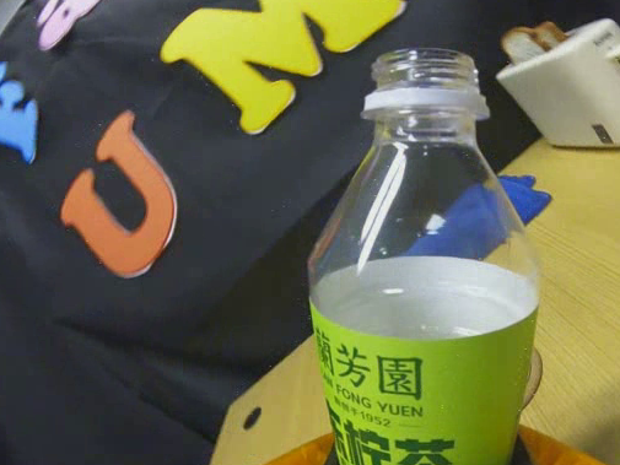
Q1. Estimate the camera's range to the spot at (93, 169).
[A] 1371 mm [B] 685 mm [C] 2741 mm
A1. B

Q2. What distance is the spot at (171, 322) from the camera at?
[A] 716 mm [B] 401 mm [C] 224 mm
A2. A

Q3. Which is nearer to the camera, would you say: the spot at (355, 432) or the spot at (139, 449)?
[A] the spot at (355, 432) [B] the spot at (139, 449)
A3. A

